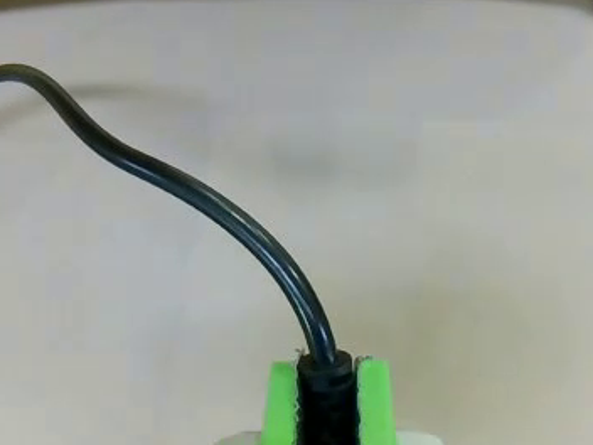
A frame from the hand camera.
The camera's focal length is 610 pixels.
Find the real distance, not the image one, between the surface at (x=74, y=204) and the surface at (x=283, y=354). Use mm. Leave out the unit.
125
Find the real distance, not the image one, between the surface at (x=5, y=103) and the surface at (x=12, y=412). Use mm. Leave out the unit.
162
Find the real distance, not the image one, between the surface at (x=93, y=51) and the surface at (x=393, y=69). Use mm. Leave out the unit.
146
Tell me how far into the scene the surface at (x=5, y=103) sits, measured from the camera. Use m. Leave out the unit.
0.286
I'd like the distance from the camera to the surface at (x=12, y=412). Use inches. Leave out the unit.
11.5
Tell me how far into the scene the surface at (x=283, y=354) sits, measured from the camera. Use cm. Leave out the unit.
28.4
